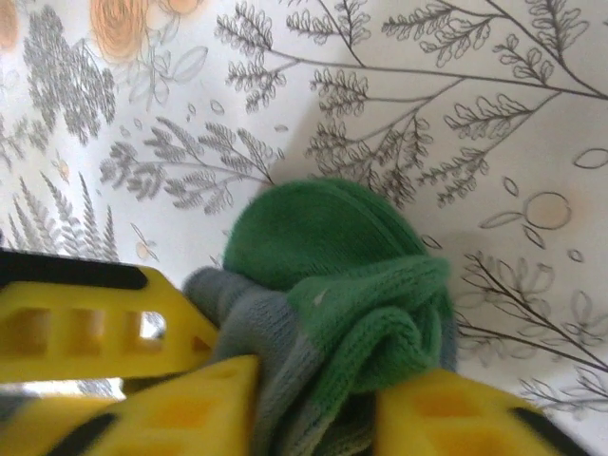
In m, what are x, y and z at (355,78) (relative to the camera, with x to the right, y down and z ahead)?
(0.014, -0.042, 0.104)

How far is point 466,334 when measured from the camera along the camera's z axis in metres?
0.100

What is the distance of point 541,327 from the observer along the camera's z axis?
0.090 metres

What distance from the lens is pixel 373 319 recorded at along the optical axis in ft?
0.219

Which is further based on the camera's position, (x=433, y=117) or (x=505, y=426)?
(x=433, y=117)

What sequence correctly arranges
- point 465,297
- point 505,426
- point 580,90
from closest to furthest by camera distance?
point 505,426
point 580,90
point 465,297

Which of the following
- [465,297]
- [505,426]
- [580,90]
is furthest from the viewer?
[465,297]

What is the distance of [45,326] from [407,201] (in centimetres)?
9.3

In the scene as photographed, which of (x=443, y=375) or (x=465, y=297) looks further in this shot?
(x=465, y=297)

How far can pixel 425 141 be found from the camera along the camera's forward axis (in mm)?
97

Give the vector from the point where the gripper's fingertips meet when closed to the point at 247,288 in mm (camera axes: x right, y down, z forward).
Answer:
(-18, -18, 14)

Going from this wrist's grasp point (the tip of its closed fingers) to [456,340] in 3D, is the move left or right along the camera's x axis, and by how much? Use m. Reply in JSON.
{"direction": "right", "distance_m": 0.040}

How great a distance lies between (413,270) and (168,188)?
0.379 ft

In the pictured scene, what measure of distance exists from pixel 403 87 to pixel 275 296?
63 millimetres

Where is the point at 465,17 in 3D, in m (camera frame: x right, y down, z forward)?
(0.037, -0.050, 0.087)

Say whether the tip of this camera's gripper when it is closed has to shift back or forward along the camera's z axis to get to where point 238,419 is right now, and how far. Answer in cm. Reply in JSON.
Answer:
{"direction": "back", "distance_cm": 2.9}

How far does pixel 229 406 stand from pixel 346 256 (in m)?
0.049

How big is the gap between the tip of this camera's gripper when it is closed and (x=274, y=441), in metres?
0.023

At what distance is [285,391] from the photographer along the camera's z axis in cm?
6.9

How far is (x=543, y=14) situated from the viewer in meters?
0.079

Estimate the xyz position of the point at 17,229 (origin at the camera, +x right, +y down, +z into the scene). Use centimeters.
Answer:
(-19.5, 0.1, 24.6)

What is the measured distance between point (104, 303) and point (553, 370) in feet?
0.363

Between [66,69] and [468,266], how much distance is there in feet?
0.663

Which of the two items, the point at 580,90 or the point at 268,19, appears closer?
the point at 580,90

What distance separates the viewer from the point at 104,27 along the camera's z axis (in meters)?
0.159

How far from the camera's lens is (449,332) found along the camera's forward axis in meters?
0.099

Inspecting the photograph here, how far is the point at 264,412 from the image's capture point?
71 mm
